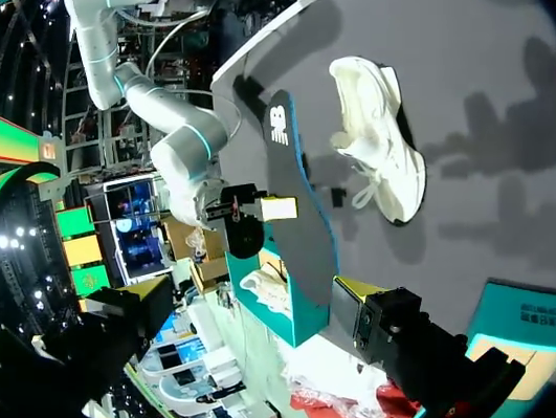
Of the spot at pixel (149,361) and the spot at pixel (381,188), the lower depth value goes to the spot at pixel (381,188).
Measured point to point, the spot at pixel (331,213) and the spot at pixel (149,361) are 6.391m apart.
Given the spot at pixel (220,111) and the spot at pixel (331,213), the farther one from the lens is the spot at pixel (220,111).
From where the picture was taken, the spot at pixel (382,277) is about 0.439m away.
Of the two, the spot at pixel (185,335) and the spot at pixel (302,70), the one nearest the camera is the spot at pixel (302,70).
